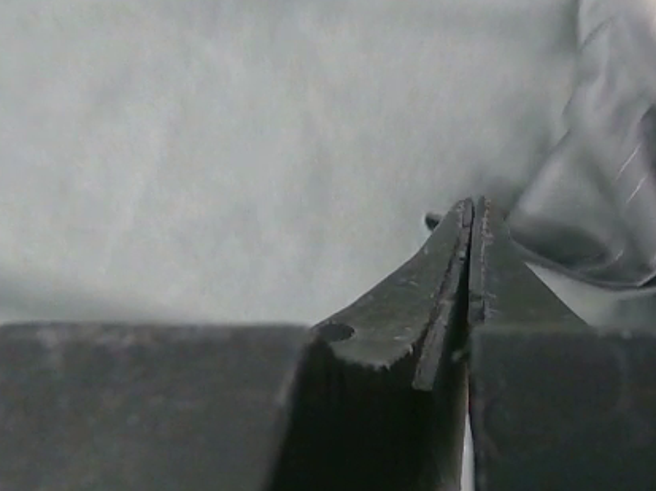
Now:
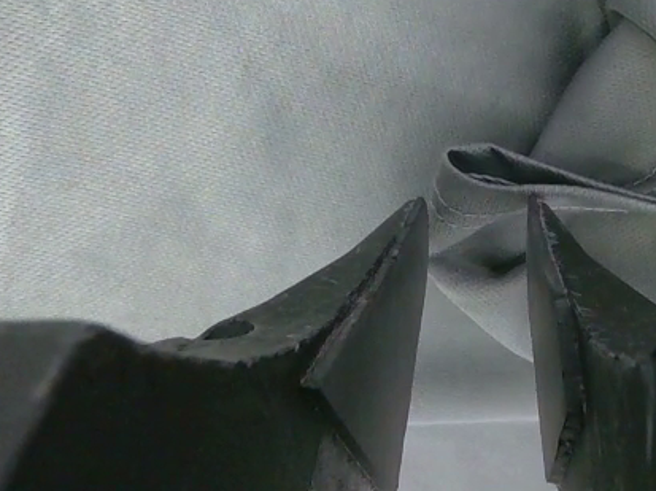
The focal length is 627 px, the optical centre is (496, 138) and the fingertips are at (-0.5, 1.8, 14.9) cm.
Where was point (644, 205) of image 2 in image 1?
[578, 281]
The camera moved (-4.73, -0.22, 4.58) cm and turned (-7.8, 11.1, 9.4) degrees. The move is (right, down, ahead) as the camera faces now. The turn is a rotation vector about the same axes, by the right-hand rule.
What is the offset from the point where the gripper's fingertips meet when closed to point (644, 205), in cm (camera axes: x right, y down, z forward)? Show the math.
Same point in image 1: (578, 281)
Lens distortion: small
Corrected for the turn = (578, 281) rotated by (7.8, -11.1, -9.4) degrees = (471, 188)
Disparity in x = 471 - 644 = -173 px
Pixels from centre = 471 - 496 = -25 px
Depth = (focal length * move right - pixels from centre * move ahead) / disparity = (627 * (-4.73) - (-25) * 4.58) / (-173) = (-2965.71 - (-114.5)) / (-173) = -2851.21 / (-173) = 16.5 cm
Right of the camera = (x - centre x) * depth / focal length = (644 - 496) * 16.5 / 627 = 3.9 cm
Down from the camera = (y - centre y) * depth / focal length = (205 - 138) * 16.5 / 627 = 1.8 cm
Offset = (right, down, depth) - fingertips = (3.9, 1.8, 16.5) - (-0.5, 1.8, 14.9) = (4.4, 0.0, 1.6) cm
Between the fingers? maybe
